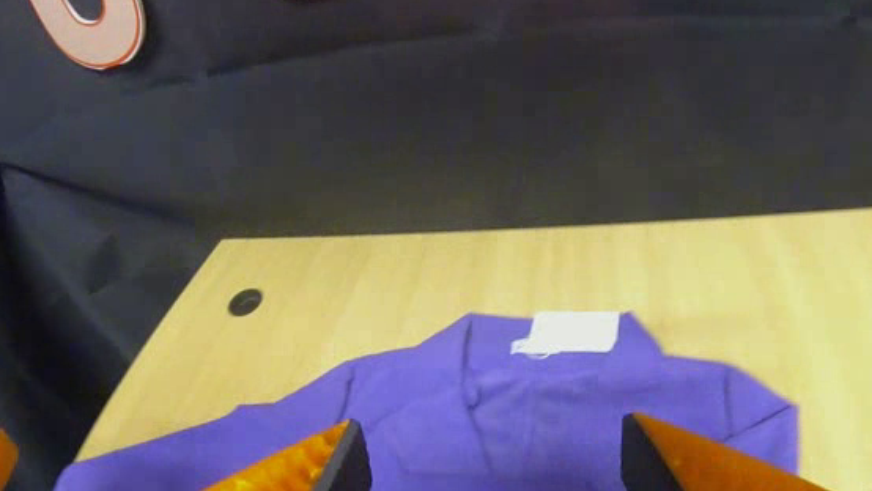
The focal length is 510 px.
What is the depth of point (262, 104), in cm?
50.1
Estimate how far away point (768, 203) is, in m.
0.549
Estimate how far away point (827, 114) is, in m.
0.418
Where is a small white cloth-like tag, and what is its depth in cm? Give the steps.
Pixel: (567, 332)
Endpoints: (529, 334), (616, 334)
Span in the image = 616 - 529 = 87 px
Physical span ≈ 8.6 cm
Distance = focal length × physical span / span in the image = 510 × 8.6 / 87 = 50.4 cm
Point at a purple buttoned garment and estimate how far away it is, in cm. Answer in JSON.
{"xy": [490, 427], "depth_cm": 40.6}
